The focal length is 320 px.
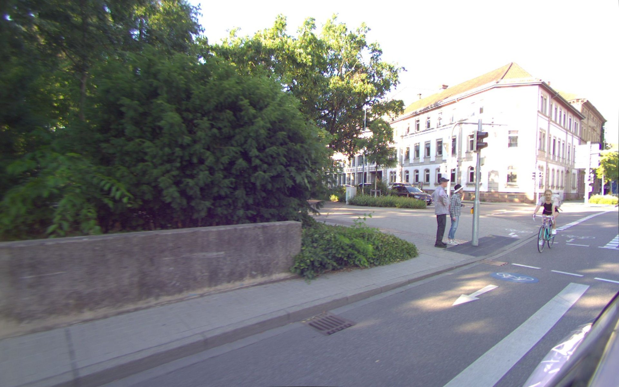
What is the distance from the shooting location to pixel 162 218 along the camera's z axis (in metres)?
5.19

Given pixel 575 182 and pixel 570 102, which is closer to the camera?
pixel 570 102

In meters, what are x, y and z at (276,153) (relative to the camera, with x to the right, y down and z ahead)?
(-0.49, -0.59, 5.39)

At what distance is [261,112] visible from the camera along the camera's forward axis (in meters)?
5.20

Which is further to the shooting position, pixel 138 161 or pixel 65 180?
pixel 138 161

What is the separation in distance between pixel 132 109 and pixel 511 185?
37.9 metres

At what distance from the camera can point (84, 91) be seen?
4680 mm

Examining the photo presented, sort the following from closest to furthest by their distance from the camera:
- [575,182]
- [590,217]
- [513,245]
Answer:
[513,245] < [590,217] < [575,182]

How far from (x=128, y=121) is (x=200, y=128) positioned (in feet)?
3.49

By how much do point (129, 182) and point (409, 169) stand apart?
1937 inches

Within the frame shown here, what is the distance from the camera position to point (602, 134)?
60.8m

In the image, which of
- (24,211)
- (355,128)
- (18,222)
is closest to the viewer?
(18,222)

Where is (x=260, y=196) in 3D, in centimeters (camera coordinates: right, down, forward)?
(-84, 12, 595)

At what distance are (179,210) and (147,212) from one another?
0.66 meters

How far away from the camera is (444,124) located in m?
42.2

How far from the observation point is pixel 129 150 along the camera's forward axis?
462cm

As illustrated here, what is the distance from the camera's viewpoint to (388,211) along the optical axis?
17.5 m

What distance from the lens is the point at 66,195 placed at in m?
4.07

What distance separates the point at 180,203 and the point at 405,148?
164ft

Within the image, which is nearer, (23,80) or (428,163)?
(23,80)

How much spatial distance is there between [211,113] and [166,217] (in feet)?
5.82

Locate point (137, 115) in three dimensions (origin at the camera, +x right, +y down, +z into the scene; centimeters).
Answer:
(-269, -115, 513)

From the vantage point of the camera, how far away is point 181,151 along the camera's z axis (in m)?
4.76
